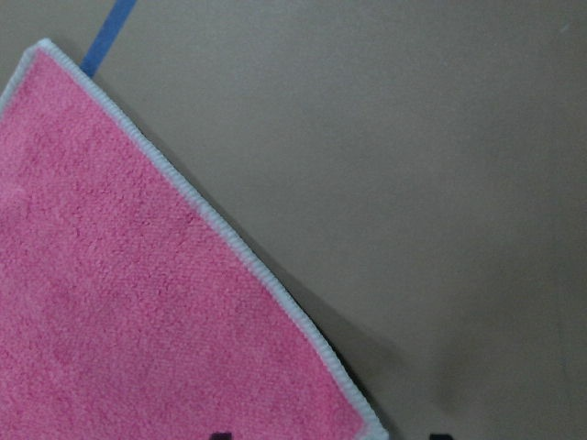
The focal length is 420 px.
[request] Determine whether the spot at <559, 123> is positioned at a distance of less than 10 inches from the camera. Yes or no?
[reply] Yes.
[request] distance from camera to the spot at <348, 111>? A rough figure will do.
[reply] About 7 inches.
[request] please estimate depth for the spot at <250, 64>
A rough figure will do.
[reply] About 7 inches.
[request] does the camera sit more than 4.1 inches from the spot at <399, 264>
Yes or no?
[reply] Yes.
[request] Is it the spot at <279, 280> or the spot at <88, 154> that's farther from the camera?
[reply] The spot at <88, 154>.
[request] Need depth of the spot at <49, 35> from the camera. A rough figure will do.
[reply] About 8 inches.
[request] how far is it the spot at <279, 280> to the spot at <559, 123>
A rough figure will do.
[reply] About 5 inches.
